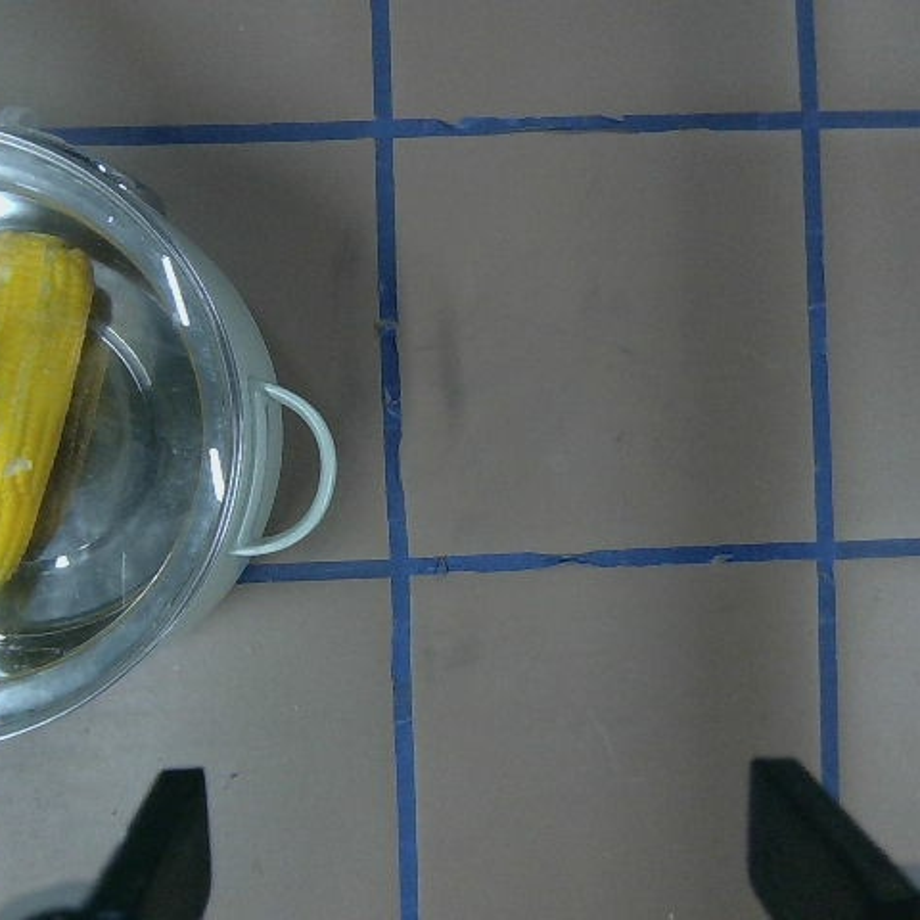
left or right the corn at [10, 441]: left
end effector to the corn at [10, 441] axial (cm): 23.1
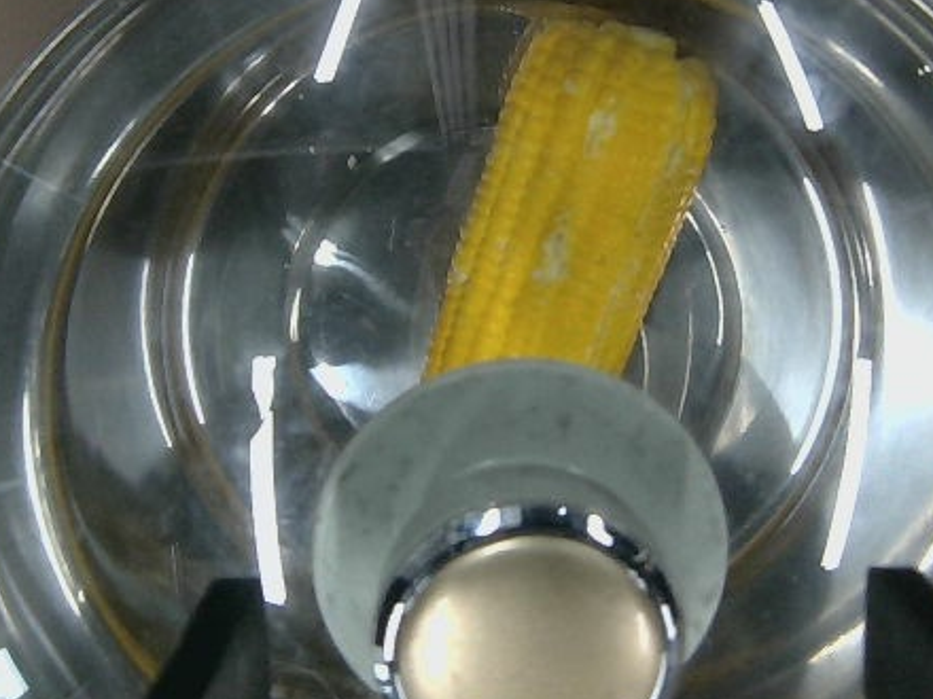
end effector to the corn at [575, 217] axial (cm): 7.2
